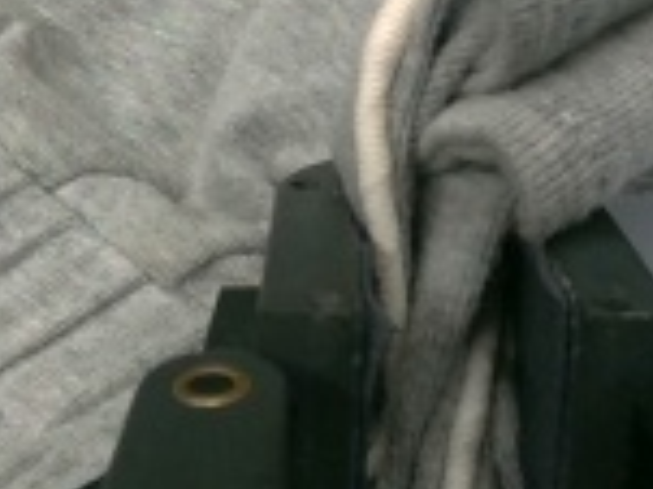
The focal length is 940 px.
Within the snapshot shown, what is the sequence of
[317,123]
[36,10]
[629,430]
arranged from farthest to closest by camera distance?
[36,10] → [317,123] → [629,430]

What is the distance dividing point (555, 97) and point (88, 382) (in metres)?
0.06

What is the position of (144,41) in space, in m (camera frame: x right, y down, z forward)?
(-0.023, -0.026, 0.120)

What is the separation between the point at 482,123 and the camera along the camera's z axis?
0.238 feet

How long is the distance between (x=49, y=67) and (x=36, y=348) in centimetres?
3.8

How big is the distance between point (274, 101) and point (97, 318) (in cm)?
3.1

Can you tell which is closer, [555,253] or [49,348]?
[555,253]

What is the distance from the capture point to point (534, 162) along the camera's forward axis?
0.07 m

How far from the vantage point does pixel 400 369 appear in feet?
0.26

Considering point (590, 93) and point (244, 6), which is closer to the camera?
point (590, 93)

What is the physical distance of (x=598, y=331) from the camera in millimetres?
67

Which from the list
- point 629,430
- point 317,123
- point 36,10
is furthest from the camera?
point 36,10

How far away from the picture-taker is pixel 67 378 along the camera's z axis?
10.5 centimetres

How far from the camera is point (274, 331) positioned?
0.07 meters

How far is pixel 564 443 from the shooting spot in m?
0.07

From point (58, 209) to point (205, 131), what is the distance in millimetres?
20

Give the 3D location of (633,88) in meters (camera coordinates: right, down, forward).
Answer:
(0.024, -0.012, 0.074)

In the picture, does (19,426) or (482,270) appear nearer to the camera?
(482,270)

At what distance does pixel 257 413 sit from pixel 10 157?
0.07m

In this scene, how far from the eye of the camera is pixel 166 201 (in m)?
0.11

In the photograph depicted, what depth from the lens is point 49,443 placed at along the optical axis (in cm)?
10.6

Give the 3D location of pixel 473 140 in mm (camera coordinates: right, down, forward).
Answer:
(12, -8, 73)
